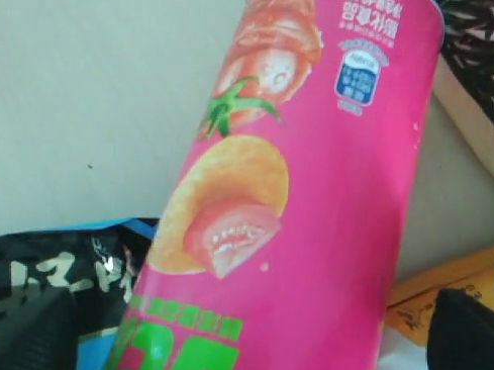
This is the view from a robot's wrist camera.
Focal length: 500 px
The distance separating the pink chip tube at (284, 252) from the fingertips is 25 mm.
